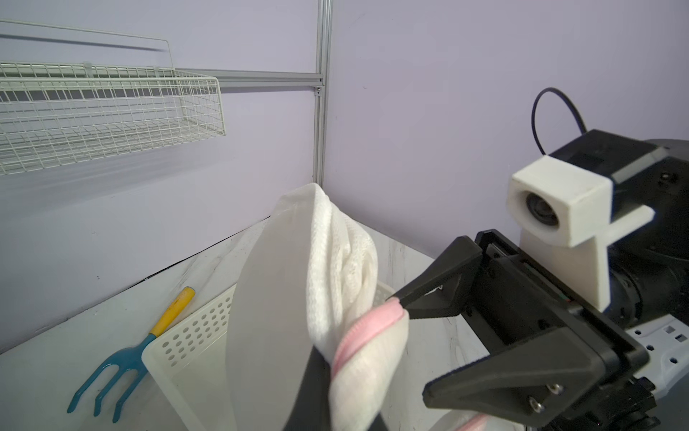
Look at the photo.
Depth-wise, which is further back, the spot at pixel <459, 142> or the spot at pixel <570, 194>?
the spot at pixel <459, 142>
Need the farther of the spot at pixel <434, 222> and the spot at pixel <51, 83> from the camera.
the spot at pixel <434, 222>
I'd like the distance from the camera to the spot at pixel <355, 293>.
8.7 centimetres
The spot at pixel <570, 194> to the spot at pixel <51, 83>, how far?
56.9 centimetres
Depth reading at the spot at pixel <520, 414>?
13.1 centimetres
